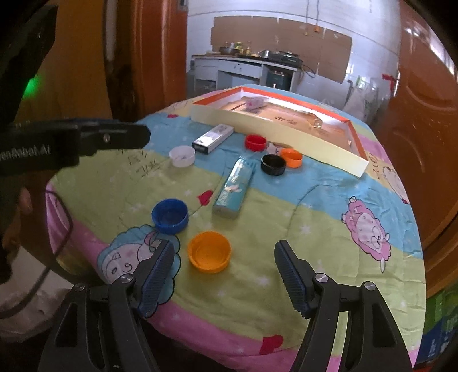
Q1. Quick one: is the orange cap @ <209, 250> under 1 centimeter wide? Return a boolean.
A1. false

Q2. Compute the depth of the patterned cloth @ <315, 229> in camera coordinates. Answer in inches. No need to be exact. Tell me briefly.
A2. The range from the camera to the patterned cloth @ <315, 229> is 6 inches.

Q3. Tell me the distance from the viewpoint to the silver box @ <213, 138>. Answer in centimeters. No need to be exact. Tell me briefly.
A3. Along the camera's viewing axis, the silver box @ <213, 138> is 23 centimeters out.

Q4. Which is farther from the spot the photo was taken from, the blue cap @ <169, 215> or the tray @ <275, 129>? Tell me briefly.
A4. Comparing the tray @ <275, 129> and the blue cap @ <169, 215>, the more distant object is the tray.

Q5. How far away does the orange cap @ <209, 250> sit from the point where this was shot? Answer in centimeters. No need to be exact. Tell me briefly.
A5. The distance between the lens and the orange cap @ <209, 250> is 12 centimeters.

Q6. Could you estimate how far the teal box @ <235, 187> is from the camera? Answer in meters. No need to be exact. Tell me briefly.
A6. The camera sees the teal box @ <235, 187> at a depth of 0.16 meters.

